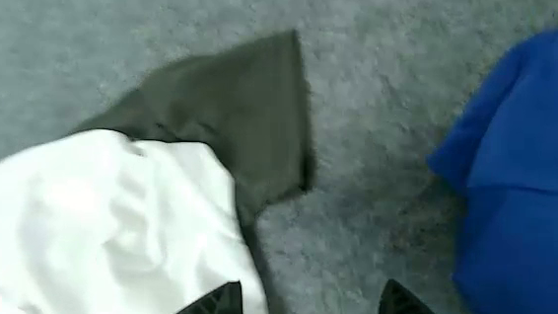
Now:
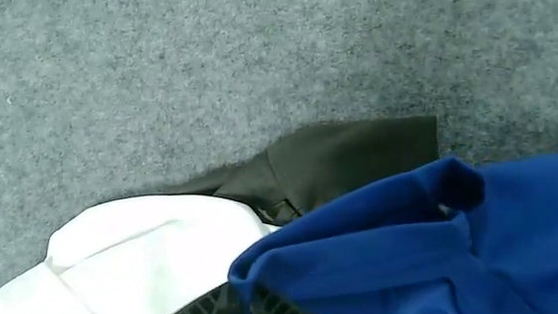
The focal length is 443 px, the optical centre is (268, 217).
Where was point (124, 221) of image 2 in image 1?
[18, 175]
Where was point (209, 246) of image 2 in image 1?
[87, 175]
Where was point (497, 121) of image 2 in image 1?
[352, 24]
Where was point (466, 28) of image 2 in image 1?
out of view
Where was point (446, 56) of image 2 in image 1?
out of view
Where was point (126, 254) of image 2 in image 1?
[16, 201]
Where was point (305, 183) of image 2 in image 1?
[175, 105]
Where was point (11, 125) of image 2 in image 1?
out of view
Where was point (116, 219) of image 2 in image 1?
[12, 176]
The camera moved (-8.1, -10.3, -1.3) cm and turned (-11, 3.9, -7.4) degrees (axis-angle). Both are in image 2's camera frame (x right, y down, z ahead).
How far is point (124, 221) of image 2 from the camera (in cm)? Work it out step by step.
Same point in image 1: (18, 175)
Lens distortion: small
With the camera's turn undone = (18, 175) rotated by (11, -3.9, 7.4) degrees = (-22, 45)
Parallax in y = 45 - 221 = -176 px
Pixels from centre = 45 - 217 = -172 px
Depth = (focal length * move down - pixels from centre * move ahead) / parallax = (443 * (-10.3) - (-172) * (-1.3)) / (-176) = (-4562.9 - 223.6) / (-176) = -4786.5 / (-176) = 27.2 cm
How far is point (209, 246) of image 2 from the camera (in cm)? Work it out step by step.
Same point in image 1: (87, 175)
Lens distortion: small
With the camera's turn undone = (87, 175) rotated by (11, -3.9, 7.4) degrees = (55, 57)
Parallax in y = 57 - 246 = -189 px
Pixels from centre = 57 - 217 = -160 px
Depth = (focal length * move down - pixels from centre * move ahead) / parallax = (443 * (-10.3) - (-160) * (-1.3)) / (-189) = (-4562.9 - 208) / (-189) = -4770.9 / (-189) = 25.2 cm
